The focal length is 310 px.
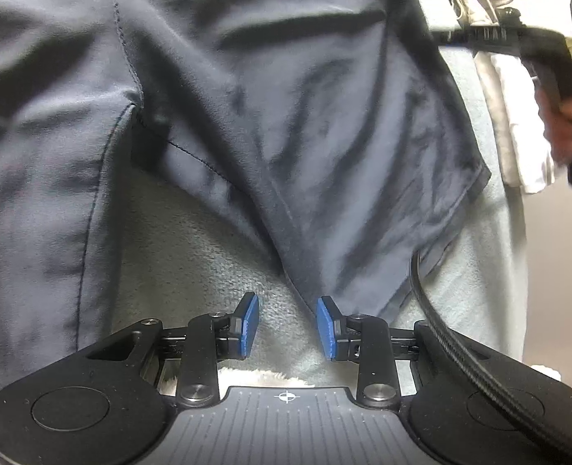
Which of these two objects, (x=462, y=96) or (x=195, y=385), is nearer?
(x=195, y=385)

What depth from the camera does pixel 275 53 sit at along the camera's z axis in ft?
0.48

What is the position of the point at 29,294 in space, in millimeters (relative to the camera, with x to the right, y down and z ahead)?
(-100, 24, 89)

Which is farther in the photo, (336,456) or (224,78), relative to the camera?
(224,78)

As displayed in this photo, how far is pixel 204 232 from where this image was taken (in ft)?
0.45

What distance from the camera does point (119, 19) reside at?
93 mm

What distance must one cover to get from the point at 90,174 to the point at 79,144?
0.041 feet

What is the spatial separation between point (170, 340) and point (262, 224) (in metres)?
0.08

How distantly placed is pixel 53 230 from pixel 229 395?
86 mm

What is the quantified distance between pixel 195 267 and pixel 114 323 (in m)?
0.04

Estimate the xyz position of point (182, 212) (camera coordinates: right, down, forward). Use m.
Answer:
(-0.045, -0.009, 0.131)

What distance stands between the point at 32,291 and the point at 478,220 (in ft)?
1.29

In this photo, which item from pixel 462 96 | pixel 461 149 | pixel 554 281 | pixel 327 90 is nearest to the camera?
pixel 327 90

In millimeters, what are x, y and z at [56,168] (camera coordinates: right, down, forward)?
(-83, -23, 89)

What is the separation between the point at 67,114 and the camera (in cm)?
8.8

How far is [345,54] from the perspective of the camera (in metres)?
0.17

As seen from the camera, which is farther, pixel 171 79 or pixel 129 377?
pixel 171 79

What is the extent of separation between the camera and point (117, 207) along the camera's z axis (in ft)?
0.34

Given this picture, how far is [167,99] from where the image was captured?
0.11 m

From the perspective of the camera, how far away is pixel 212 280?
0.457ft

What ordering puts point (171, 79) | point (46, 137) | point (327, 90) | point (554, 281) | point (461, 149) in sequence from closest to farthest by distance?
point (46, 137) < point (171, 79) < point (327, 90) < point (461, 149) < point (554, 281)

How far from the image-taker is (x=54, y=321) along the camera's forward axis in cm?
9.3
